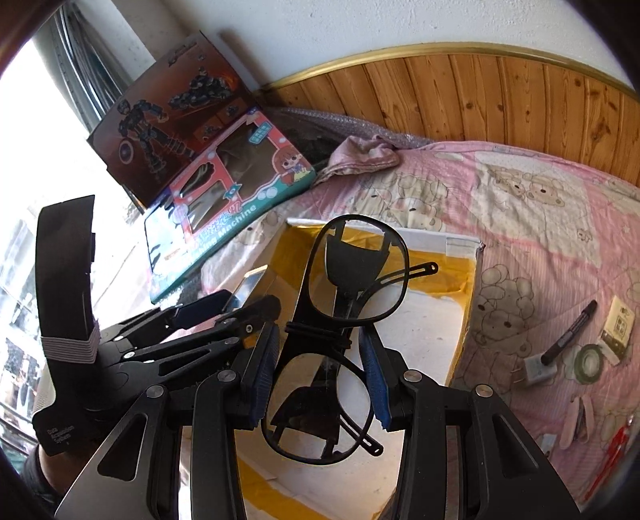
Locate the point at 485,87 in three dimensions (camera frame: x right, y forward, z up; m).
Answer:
(0.308, 0.278, 0.325)

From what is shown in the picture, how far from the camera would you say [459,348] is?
0.441 feet

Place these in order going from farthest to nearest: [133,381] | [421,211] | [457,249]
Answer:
[421,211] → [457,249] → [133,381]

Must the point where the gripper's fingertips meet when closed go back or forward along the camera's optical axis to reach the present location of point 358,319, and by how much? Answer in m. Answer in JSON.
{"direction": "back", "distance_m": 0.019}

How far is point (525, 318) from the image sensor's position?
211mm

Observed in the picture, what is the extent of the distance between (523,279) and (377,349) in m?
0.28

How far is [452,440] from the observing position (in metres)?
0.16

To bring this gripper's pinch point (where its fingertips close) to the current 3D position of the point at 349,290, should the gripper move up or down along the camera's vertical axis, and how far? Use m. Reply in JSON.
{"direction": "up", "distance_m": 0.024}

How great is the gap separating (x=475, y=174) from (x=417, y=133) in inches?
6.92

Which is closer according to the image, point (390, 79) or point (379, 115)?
point (390, 79)

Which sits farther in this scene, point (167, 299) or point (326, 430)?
point (167, 299)

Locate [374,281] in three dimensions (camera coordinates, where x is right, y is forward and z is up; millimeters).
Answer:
(29, 119, -8)

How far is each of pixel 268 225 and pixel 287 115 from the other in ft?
1.11

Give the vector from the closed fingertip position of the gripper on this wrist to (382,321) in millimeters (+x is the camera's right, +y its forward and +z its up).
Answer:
(81, 167, -34)

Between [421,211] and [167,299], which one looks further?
[167,299]

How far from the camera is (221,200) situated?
0.51m

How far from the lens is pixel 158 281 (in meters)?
0.49

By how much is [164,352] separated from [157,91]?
2.267ft

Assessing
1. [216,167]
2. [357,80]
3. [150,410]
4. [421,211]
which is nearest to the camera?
[150,410]

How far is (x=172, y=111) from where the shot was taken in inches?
18.91

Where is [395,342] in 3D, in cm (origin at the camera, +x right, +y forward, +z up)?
(9.4, 27.4, -9.2)

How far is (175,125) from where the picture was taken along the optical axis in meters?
0.51

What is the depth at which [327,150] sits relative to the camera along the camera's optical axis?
1.884ft

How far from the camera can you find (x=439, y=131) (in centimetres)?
42.7

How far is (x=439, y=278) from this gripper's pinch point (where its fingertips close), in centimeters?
17.8

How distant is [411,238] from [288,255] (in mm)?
157

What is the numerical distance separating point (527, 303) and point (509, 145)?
0.34 metres
